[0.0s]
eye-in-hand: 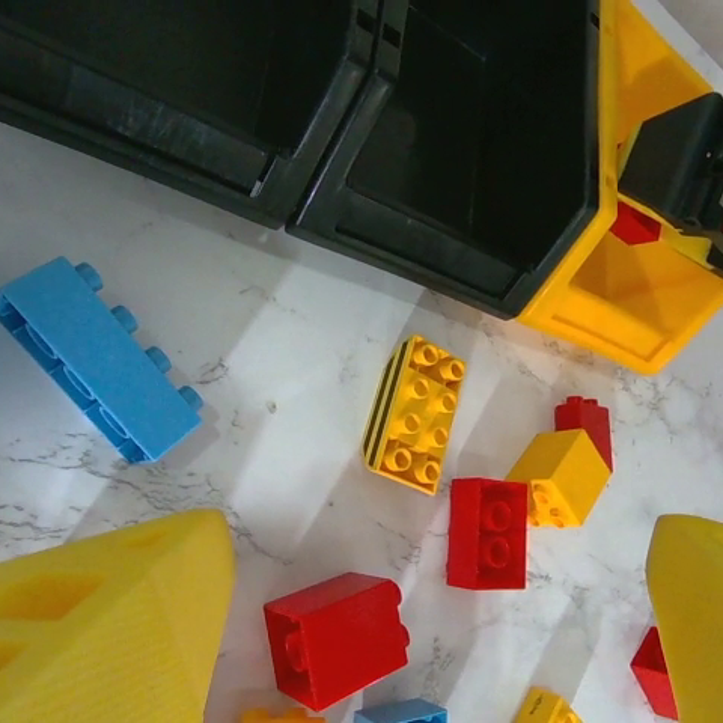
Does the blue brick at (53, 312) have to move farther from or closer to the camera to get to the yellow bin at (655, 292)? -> farther
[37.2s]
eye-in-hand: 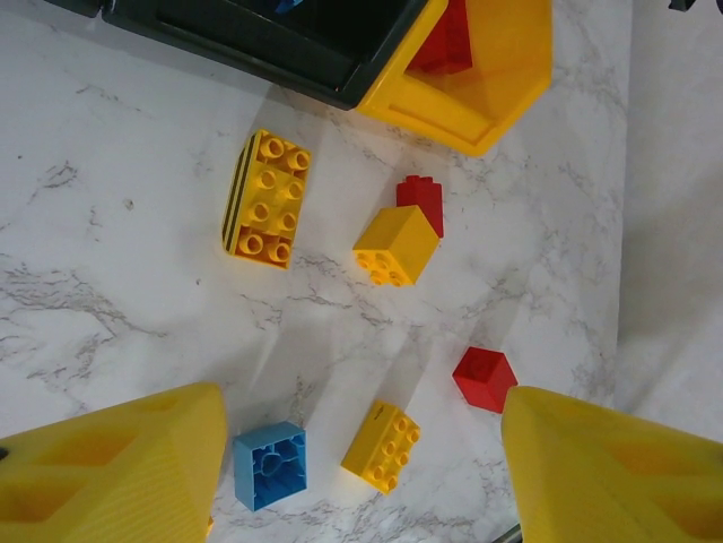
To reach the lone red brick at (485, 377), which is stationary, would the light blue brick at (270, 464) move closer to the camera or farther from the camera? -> farther
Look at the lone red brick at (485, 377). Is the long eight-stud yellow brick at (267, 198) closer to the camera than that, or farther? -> closer
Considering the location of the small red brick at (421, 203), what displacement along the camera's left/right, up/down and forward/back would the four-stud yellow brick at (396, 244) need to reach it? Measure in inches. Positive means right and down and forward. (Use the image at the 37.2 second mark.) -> 0.8, -1.1, 1.3
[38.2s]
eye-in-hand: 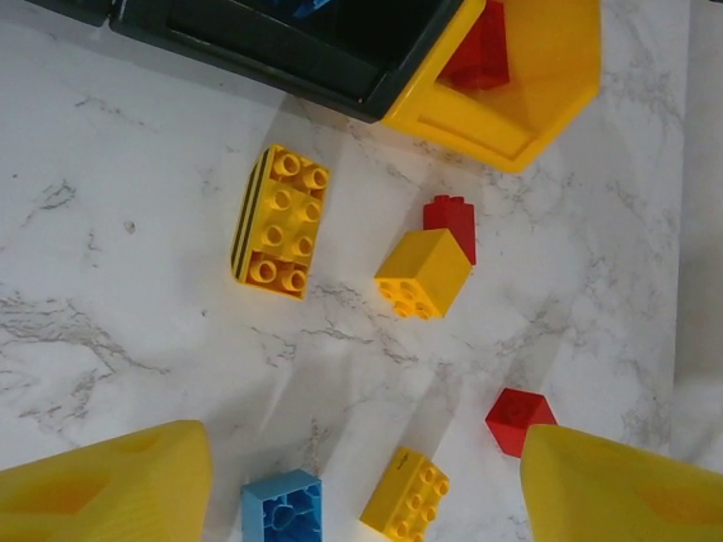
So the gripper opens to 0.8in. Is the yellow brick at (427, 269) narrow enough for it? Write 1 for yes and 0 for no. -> 0
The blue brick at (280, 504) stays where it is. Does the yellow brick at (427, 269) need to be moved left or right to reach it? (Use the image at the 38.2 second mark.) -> left
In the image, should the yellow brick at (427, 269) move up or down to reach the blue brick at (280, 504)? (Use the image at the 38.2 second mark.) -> down
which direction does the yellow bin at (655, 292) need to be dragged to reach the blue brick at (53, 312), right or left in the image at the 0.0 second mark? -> left
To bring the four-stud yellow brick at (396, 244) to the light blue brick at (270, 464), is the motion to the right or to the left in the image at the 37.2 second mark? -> left
